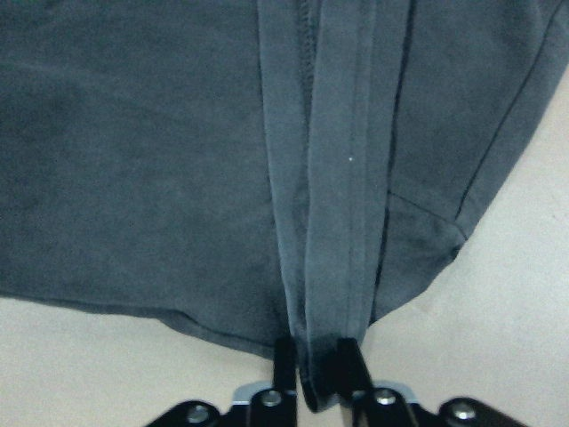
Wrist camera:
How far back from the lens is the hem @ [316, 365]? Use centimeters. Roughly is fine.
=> 16 cm
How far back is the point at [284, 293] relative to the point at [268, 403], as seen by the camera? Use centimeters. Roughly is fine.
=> 6 cm
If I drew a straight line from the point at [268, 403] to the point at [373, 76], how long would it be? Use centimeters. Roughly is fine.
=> 14 cm
